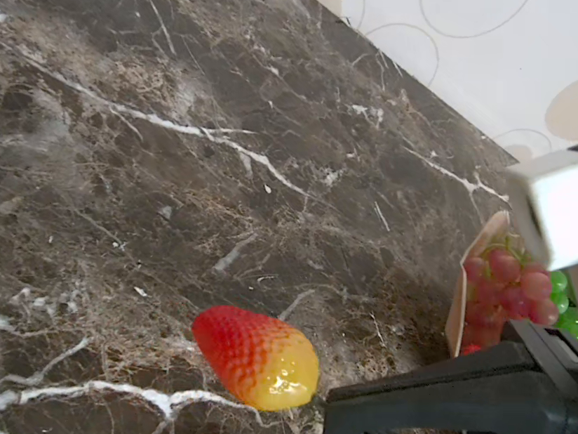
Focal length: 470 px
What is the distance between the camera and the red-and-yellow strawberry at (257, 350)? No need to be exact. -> 7 inches
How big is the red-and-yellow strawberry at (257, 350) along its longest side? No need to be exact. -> 2 inches
